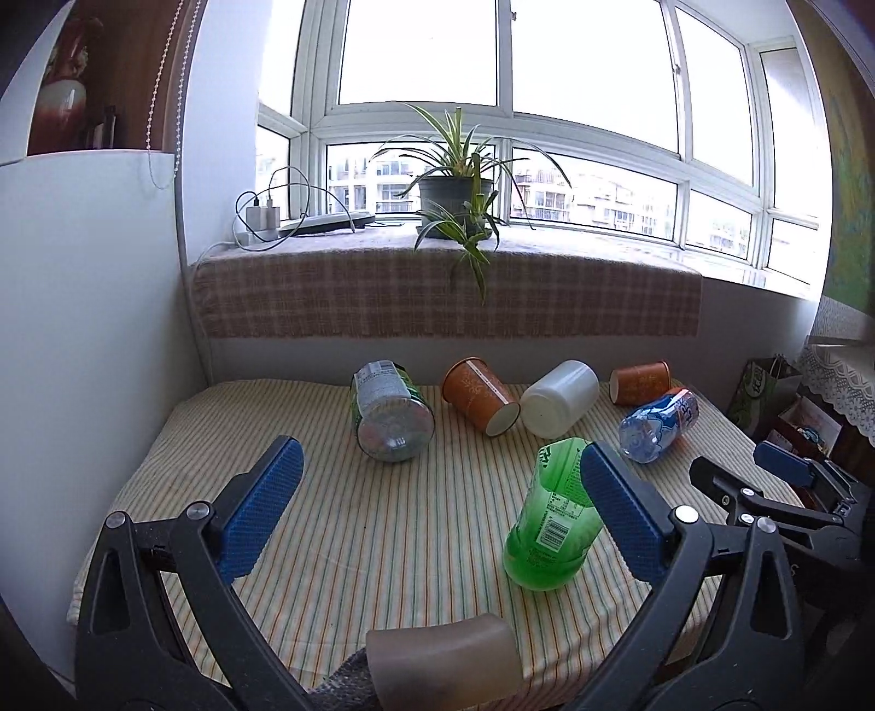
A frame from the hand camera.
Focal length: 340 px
[INFO] the potted plant at 451,156 depth value: 547 millimeters
[INFO] the small brown cup at 472,388 width across: 57 millimeters
[INFO] max dimension of the small brown cup at 472,388: 100 millimeters
